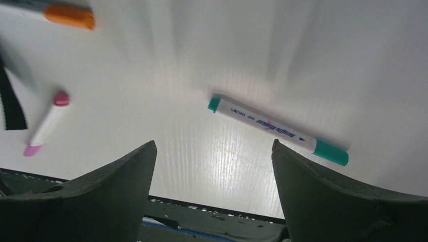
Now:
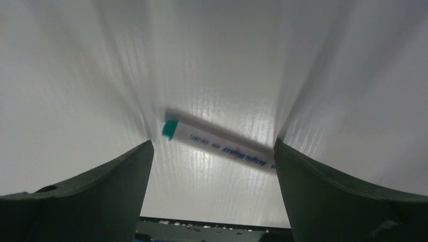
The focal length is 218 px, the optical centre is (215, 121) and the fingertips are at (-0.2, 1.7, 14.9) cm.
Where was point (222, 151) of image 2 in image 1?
[257, 122]
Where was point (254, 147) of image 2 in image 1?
[282, 122]
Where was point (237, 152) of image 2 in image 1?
[269, 124]
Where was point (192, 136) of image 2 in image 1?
[232, 108]
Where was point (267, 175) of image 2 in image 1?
[295, 147]
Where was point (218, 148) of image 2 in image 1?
[253, 119]
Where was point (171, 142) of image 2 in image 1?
[214, 113]
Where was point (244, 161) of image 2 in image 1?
[275, 132]
